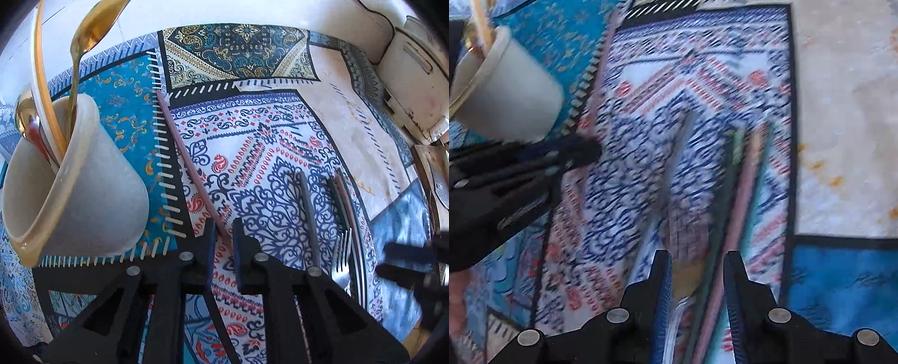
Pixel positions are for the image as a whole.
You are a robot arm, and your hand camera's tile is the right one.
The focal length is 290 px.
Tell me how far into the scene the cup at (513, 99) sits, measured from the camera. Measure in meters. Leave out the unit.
0.207
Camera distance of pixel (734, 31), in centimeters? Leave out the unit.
21.4
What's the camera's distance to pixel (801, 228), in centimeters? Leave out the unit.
14.8
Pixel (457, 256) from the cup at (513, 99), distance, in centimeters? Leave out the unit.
15.3
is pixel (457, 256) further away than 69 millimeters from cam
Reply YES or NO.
YES
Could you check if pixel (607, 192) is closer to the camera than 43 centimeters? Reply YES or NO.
YES
